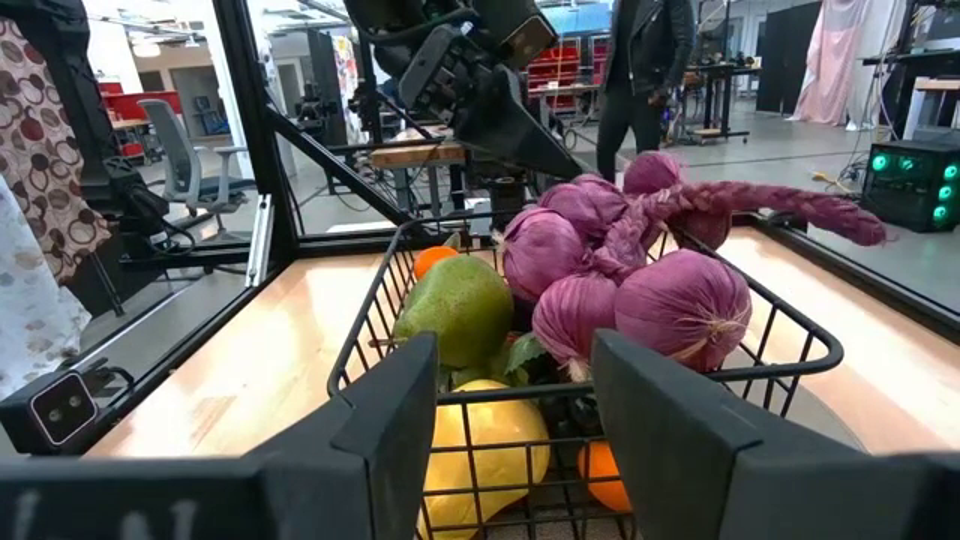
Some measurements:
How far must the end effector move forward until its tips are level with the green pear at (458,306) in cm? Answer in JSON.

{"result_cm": 18.3}

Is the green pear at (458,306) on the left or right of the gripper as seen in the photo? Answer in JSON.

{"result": "left"}

